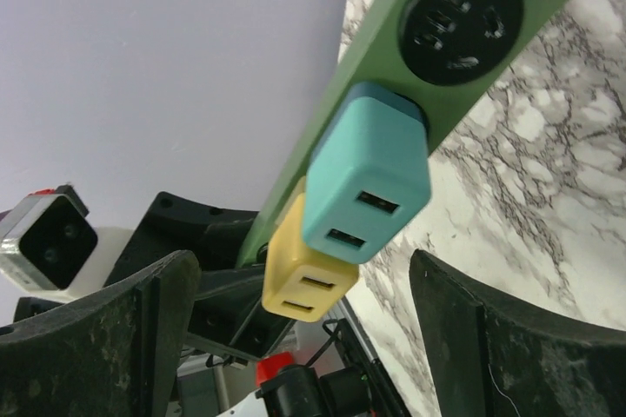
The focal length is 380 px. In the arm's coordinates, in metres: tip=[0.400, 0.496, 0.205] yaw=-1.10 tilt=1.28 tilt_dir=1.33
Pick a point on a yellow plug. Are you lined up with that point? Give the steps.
Yellow plug: at (309, 278)
Going straight down, the gripper lands at: (601, 217)
Offset right in the image ≈ 0.021 m, ignoring height (the point only appears left of the landing spot because of the viewpoint)
Offset up in the image ≈ 0.000 m
Image right, in the arm's axes = (cos(yaw), sin(yaw)) = (cos(-1.10), sin(-1.10)) = (0.454, -0.891)
Image up, in the arm's axes = (-sin(yaw), cos(yaw)) = (0.891, 0.454)
Move = offset right × image right + offset up × image up = 0.021 × (0.454, -0.891) + 0.000 × (0.891, 0.454) = (0.010, -0.019) m
Target = tip + move = (0.400, 0.496) + (0.010, -0.019) = (0.410, 0.477) m
Length of the move = √(0.010² + (-0.019)²) = 0.021 m
Lined up (within 0.02 m)? 0.021 ≥ 0.02, so no
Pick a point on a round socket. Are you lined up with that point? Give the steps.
Round socket: at (457, 32)
Going straight down, the gripper lands at: (601, 217)
Offset right in the image ≈ 0.052 m, ignoring height (the point only appears left of the landing spot because of the viewpoint)
Offset up in the image ≈ 0.073 m
Image right, in the arm's axes = (cos(yaw), sin(yaw)) = (cos(-1.10), sin(-1.10)) = (0.454, -0.891)
Image up, in the arm's axes = (-sin(yaw), cos(yaw)) = (0.891, 0.454)
Move = offset right × image right + offset up × image up = 0.052 × (0.454, -0.891) + 0.073 × (0.891, 0.454) = (0.089, -0.013) m
Target = tip + move = (0.400, 0.496) + (0.089, -0.013) = (0.489, 0.483) m
Length of the move = √(0.089² + (-0.013)²) = 0.090 m
Lined up (within 0.02 m)? 0.090 ≥ 0.02, so no
